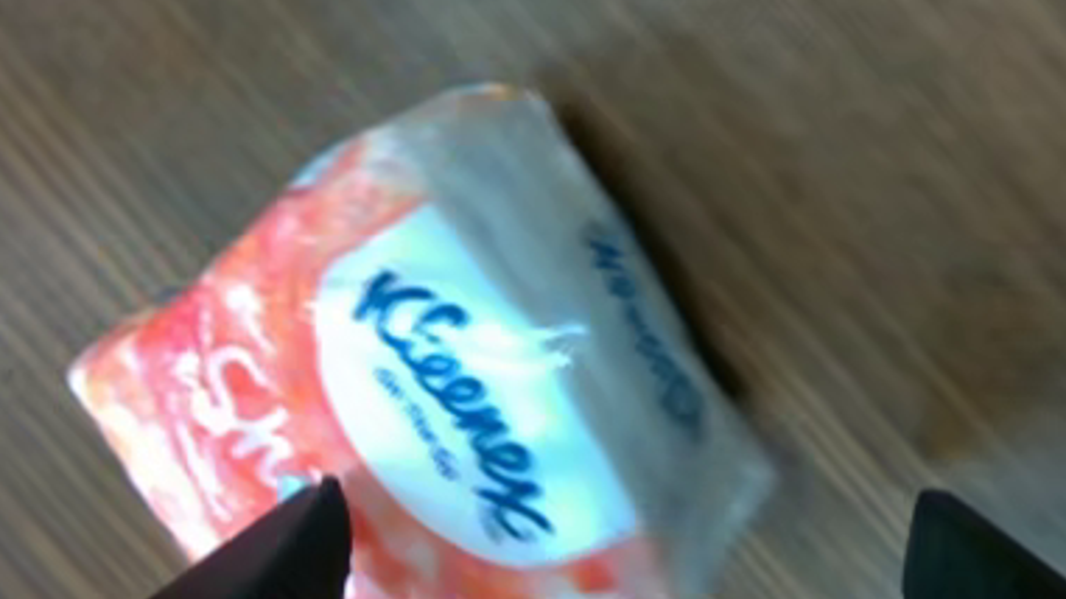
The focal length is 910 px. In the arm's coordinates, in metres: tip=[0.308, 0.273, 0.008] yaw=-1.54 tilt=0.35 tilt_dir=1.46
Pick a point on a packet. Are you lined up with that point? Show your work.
Packet: pixel (421, 345)
Going straight down, the gripper lands at: (625, 531)
Gap right in the picture ~ -0.017 m
Gap up in the picture ~ 0.024 m
Picture right, in the arm's axes = (cos(yaw), sin(yaw)) = (cos(-1.54), sin(-1.54)) = (0.031, -1.000)
Picture up, in the arm's axes = (-sin(yaw), cos(yaw)) = (1.000, 0.031)
Move = gap right * picture right + gap up * picture up = -0.017 * (0.031, -1.000) + 0.024 * (1.000, 0.031) = (0.023, 0.018) m
Target = tip + move = (0.308, 0.273) + (0.023, 0.018) = (0.331, 0.291) m
Length of the move = sqrt(0.023**2 + 0.018**2) = 0.029 m
Lined up (within 0.02 m)? 0.029 >= 0.02, so no
